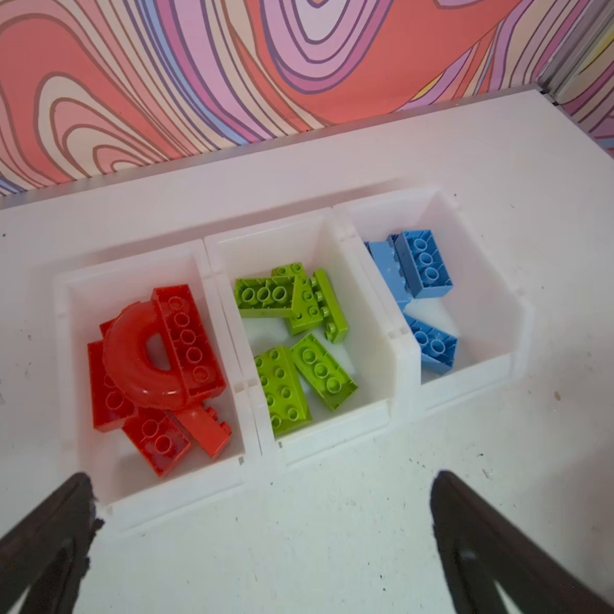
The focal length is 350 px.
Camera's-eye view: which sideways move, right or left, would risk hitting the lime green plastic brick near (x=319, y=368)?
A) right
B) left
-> A
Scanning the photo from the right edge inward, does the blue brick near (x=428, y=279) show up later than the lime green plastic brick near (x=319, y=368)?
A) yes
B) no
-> B
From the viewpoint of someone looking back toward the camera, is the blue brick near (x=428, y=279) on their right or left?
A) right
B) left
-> B
